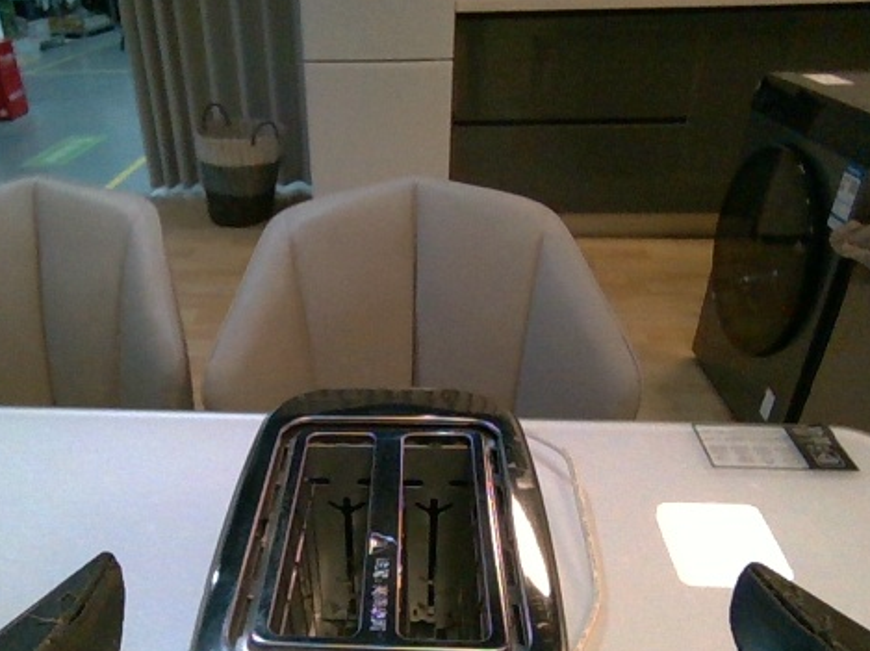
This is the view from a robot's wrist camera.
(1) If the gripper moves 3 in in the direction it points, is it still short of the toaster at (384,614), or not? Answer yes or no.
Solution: Yes.
